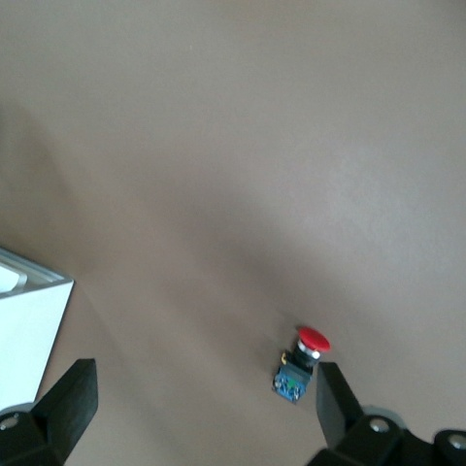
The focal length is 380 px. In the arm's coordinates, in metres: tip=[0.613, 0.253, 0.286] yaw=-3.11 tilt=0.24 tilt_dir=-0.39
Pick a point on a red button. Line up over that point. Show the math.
Red button: pixel (314, 340)
Where the gripper would land: (277, 280)
Gap right in the picture: about 0.041 m
Gap up in the picture: about -0.061 m
Picture right, in the arm's axes = (cos(yaw), sin(yaw)) = (cos(-3.11), sin(-3.11)) = (-1.000, -0.032)
Picture up, in the arm's axes = (-sin(yaw), cos(yaw)) = (0.032, -1.000)
Move = gap right * picture right + gap up * picture up = 0.041 * (-1.000, -0.032) + (-0.061) * (0.032, -1.000) = (-0.043, 0.060) m
Goal = tip + move = (0.613, 0.253) + (-0.043, 0.060) = (0.570, 0.313) m
Distance to move = sqrt((-0.043)^2 + 0.060^2) = 0.074 m
Lined up before moving (within 0.02 m)? 0.074 >= 0.02, so no
